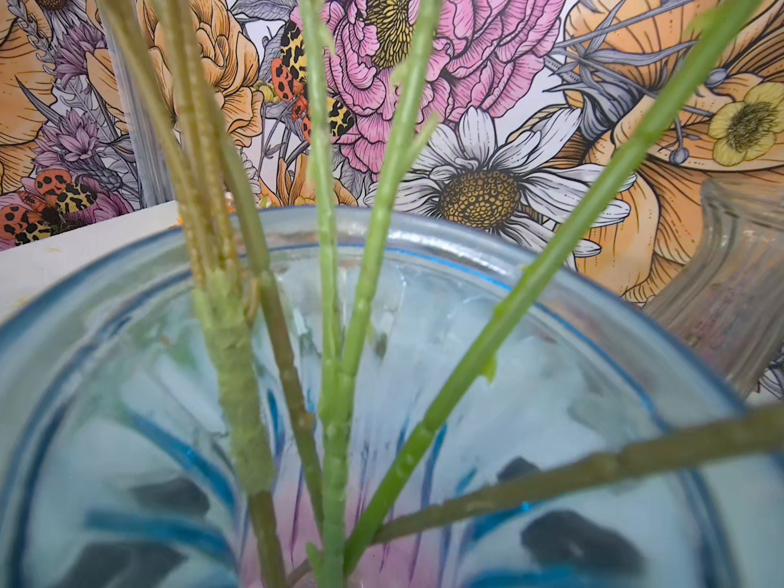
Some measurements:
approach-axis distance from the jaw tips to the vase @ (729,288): 13.1 cm
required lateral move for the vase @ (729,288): right
